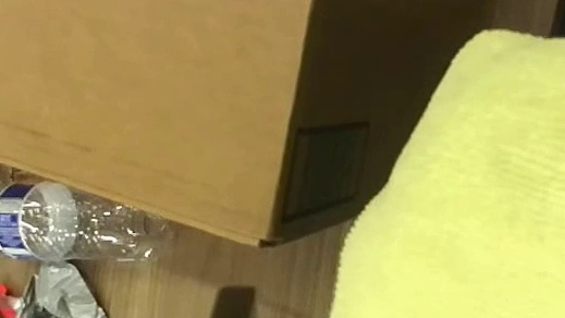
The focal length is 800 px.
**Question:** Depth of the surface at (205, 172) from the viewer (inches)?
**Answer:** About 12.4 in

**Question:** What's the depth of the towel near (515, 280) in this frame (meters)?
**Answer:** About 0.164 m

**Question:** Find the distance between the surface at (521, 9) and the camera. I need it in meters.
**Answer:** About 0.509 m

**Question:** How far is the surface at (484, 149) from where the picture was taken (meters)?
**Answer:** About 0.178 m

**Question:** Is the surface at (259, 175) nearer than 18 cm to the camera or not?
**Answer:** No

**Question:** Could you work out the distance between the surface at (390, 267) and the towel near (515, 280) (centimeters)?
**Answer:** About 3.2 cm

